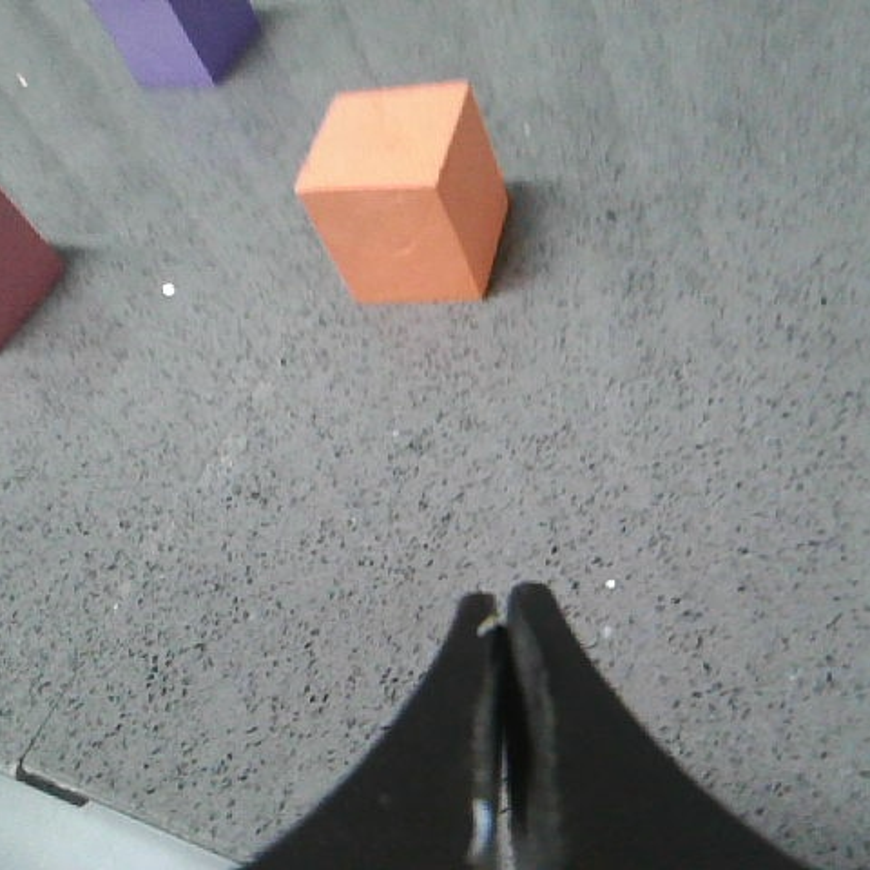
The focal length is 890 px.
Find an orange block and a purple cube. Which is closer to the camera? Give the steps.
Orange block: at (401, 191), depth ≈ 33.2 cm
Purple cube: at (178, 44), depth ≈ 52.1 cm
Compare the depths: 33.2 < 52.1
Closer: orange block
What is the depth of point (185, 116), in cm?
52.3
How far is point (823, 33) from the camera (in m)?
0.421
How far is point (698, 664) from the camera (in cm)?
26.0
